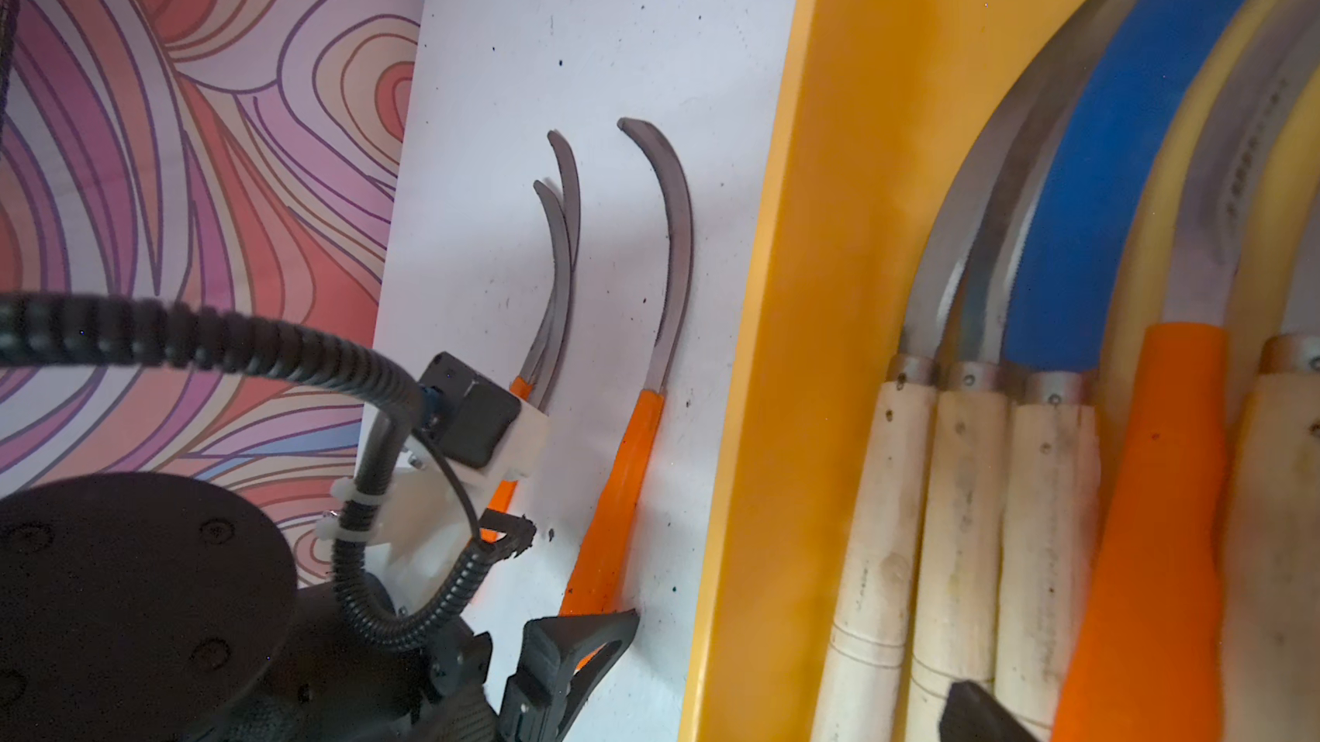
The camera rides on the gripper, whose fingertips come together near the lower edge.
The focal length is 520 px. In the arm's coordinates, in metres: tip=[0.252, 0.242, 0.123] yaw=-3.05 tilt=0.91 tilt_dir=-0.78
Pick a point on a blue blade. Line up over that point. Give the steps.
Blue blade: at (1160, 46)
Spot straight below the gripper: (906, 637)
Offset right in the picture ≈ 0.080 m
Offset up in the picture ≈ 0.156 m
Picture right, in the arm's axes = (cos(yaw), sin(yaw)) = (cos(-3.05), sin(-3.05)) = (-0.996, -0.091)
Picture up, in the arm's axes = (-sin(yaw), cos(yaw)) = (0.091, -0.996)
Move = offset right × picture right + offset up × picture up = 0.080 × (-0.996, -0.091) + 0.156 × (0.091, -0.996) = (-0.065, -0.163) m
Target = tip + move = (0.252, 0.242) + (-0.065, -0.163) = (0.187, 0.079) m
Distance to move = √((-0.065)² + (-0.163)²) = 0.175 m
Lined up before the move (within 0.02 m)? 0.175 ≥ 0.02, so no
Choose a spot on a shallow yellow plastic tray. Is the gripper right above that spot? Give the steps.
Shallow yellow plastic tray: at (917, 34)
Spot straight below the gripper: (906, 637)
Offset right in the picture ≈ 0.017 m
Offset up in the picture ≈ 0.190 m
Picture right, in the arm's axes = (cos(yaw), sin(yaw)) = (cos(-3.05), sin(-3.05)) = (-0.996, -0.091)
Picture up, in the arm's axes = (-sin(yaw), cos(yaw)) = (0.091, -0.996)
Move = offset right × picture right + offset up × picture up = 0.017 × (-0.996, -0.091) + 0.190 × (0.091, -0.996) = (0.000, -0.191) m
Target = tip + move = (0.252, 0.242) + (0.000, -0.191) = (0.252, 0.051) m
Distance to move = √(0.000² + (-0.191)²) = 0.191 m
Lined up (within 0.02 m)? 0.191 ≥ 0.02, so no
